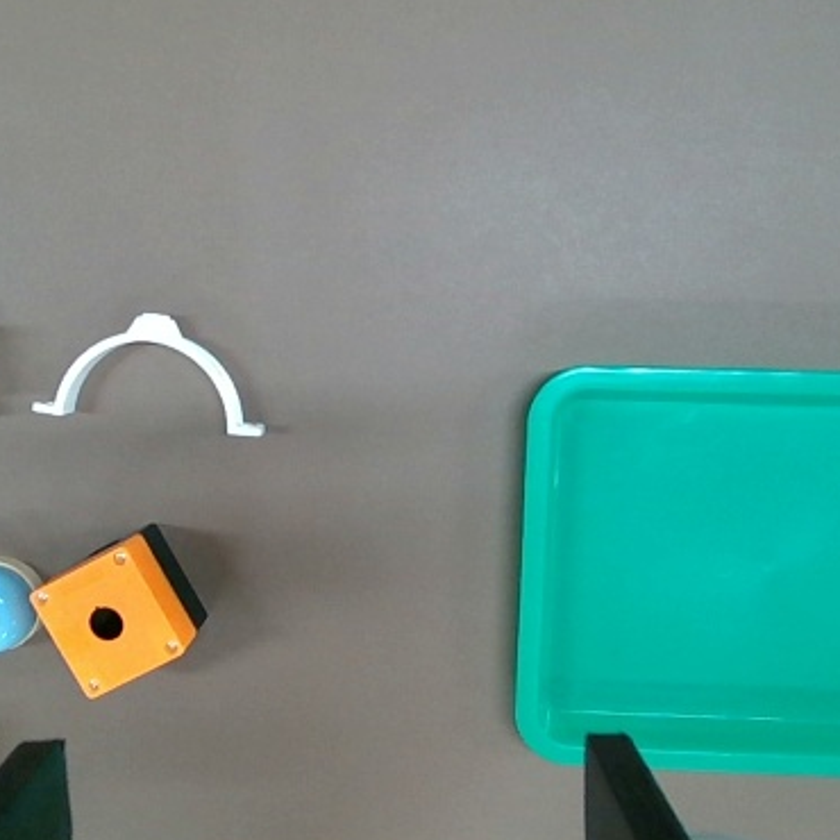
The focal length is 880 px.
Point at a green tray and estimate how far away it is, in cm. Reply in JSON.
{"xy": [791, 570], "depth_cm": 57.1}
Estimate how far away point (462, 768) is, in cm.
60.8
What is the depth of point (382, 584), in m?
0.591
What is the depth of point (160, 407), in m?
0.582
